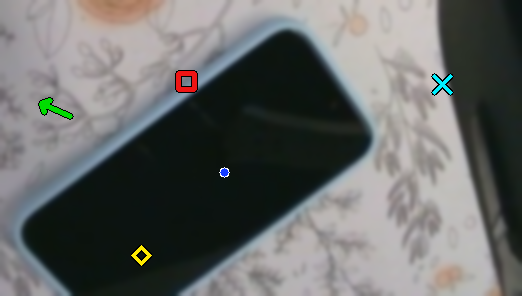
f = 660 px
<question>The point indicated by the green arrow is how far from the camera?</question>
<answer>26.4 centimetres.</answer>
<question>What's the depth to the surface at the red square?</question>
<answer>27.4 centimetres.</answer>
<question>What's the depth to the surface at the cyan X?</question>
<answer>29.9 centimetres.</answer>
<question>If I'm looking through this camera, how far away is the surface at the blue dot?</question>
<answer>28.0 centimetres.</answer>
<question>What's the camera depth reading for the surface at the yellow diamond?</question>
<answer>28.5 centimetres.</answer>
